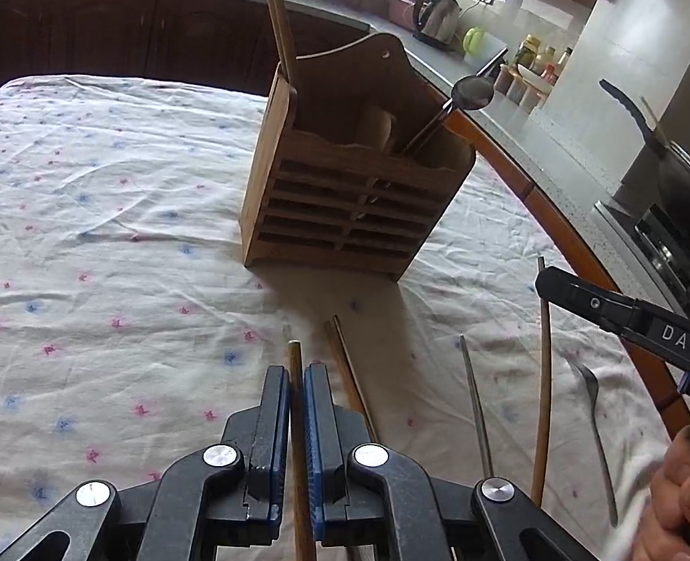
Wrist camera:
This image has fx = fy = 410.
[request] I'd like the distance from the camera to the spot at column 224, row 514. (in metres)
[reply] 0.061 m.
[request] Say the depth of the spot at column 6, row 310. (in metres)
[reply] 0.194 m.
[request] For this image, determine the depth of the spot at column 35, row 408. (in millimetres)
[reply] 169 mm.
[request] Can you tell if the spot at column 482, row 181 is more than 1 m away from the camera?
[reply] No.
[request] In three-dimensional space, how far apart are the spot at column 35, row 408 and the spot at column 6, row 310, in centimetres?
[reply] 7.4 cm.
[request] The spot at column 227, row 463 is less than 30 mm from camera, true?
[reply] No.
